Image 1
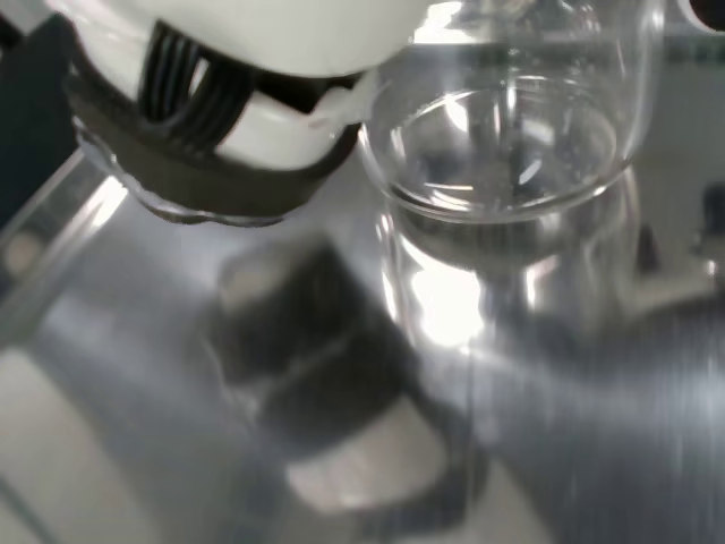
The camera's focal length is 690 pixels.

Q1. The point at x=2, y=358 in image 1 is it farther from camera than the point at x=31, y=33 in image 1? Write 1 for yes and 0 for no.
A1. 0

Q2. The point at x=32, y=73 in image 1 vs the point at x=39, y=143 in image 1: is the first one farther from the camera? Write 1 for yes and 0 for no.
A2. 1

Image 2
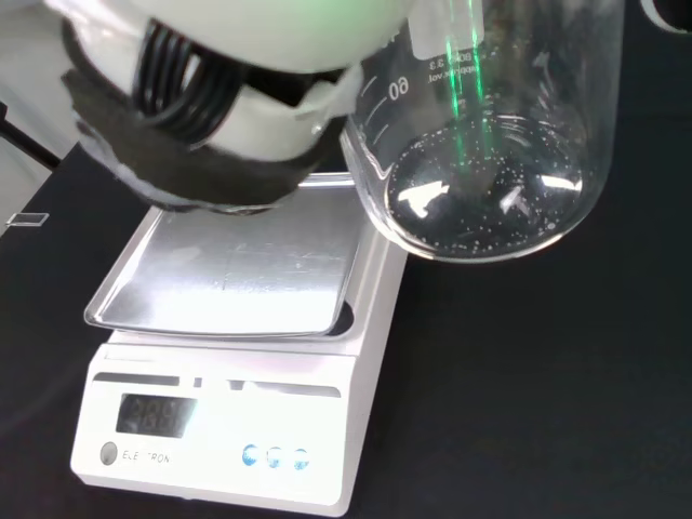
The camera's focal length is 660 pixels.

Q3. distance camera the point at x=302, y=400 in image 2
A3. 40.7 centimeters.

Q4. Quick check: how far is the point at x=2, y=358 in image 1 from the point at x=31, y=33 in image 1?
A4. 25.9 centimeters.

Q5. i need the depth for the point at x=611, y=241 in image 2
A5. 49.6 centimeters.

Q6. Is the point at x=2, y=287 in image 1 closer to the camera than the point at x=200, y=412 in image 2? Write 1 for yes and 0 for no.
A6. 1

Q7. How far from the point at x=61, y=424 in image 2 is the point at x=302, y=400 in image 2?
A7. 20.6 centimeters.

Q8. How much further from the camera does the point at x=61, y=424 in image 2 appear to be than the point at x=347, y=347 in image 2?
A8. 7.3 centimeters.

